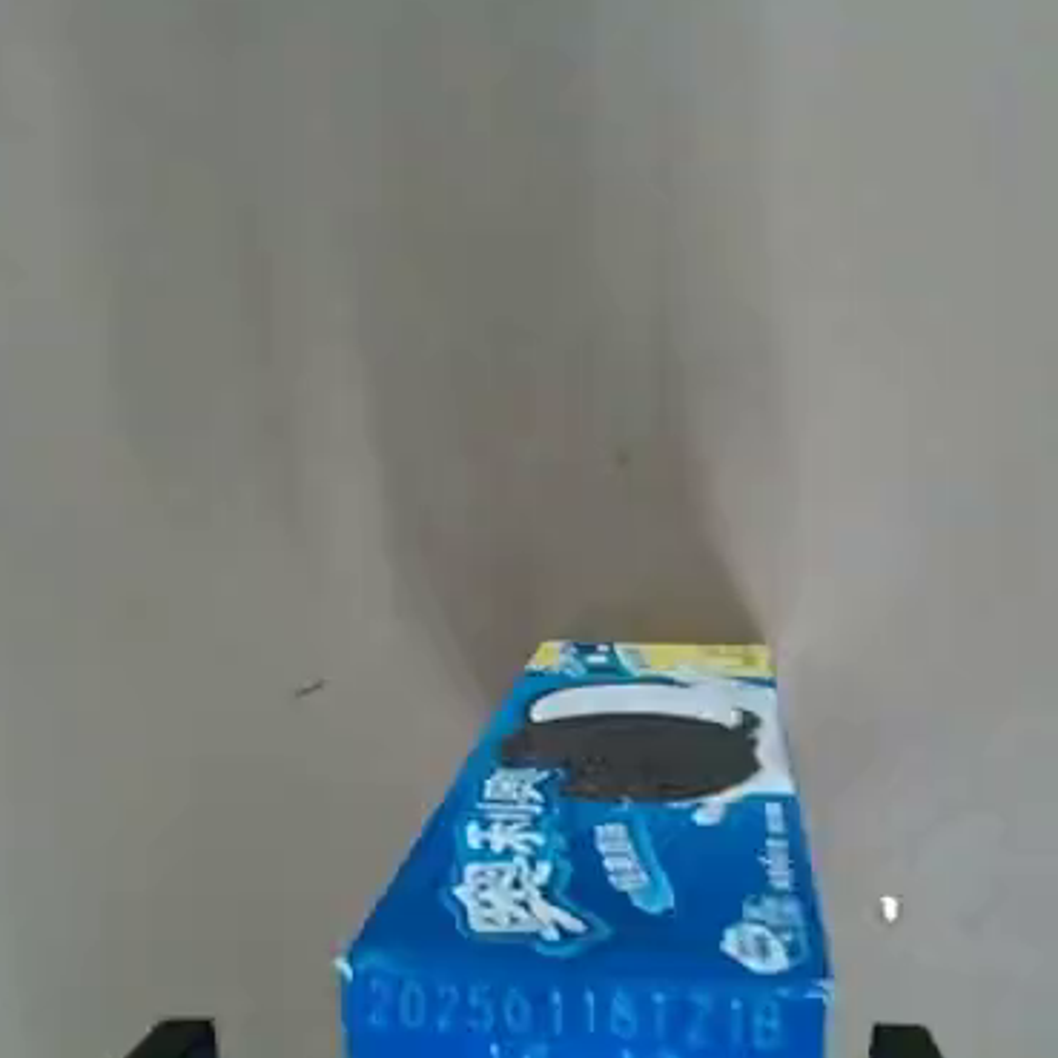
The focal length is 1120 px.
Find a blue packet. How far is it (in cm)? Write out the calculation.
Location: (589, 964)
Edges: (339, 966), (826, 995)
Size in the image = √((826 - 339)² + (995 - 966)²) = 488 px
Actual size ≈ 5.4 cm
Distance from the camera = focal length × actual size / size in the image = 1120 × 5.4 / 488 = 12.4 cm
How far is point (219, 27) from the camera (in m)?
0.266
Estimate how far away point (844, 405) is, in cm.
27.9
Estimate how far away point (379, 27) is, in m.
0.262
